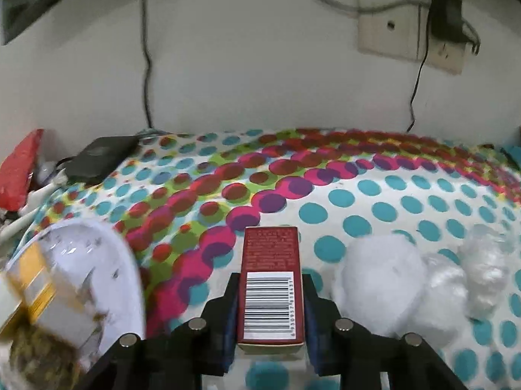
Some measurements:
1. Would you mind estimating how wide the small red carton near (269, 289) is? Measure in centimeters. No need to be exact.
about 3 cm
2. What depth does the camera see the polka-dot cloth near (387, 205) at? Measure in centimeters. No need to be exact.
about 19 cm
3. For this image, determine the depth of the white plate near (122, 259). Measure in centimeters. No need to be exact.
about 14 cm
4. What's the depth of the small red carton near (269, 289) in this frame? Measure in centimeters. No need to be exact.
about 10 cm
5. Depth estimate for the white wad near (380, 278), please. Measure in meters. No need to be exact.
about 0.11 m
